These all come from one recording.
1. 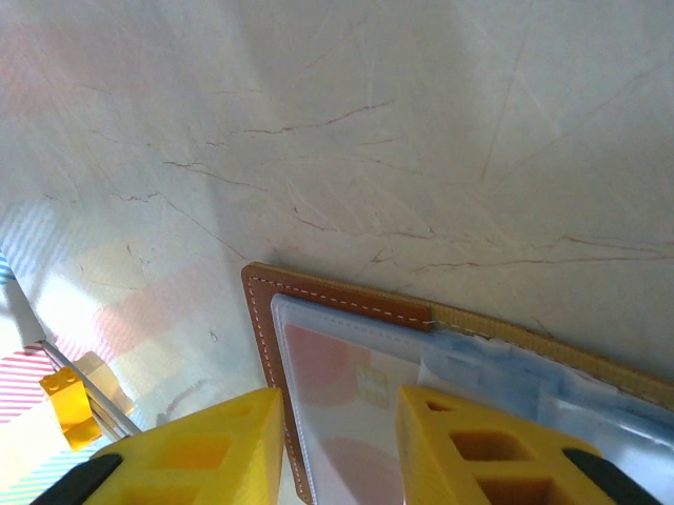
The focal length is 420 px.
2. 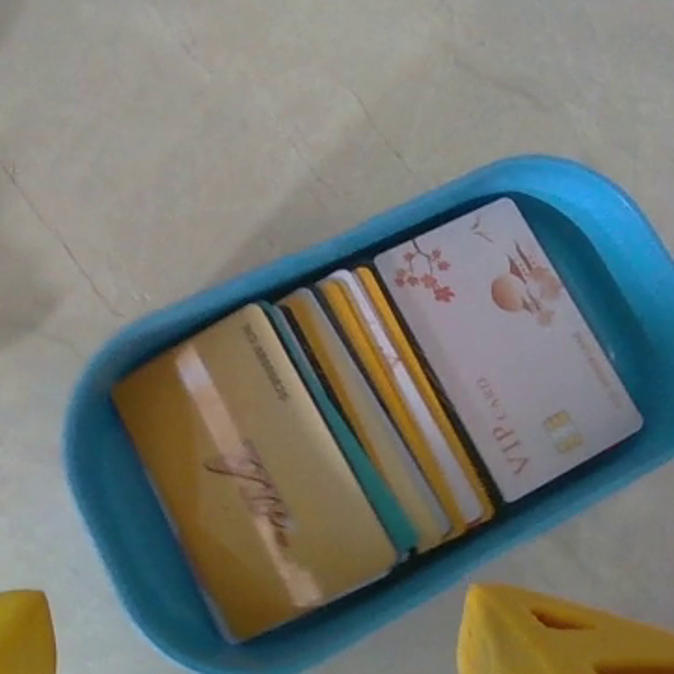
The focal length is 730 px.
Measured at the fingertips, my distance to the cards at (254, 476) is 0.12 m.
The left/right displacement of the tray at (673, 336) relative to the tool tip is 0.13 m right.
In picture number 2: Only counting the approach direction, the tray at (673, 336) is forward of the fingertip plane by 0.14 m.
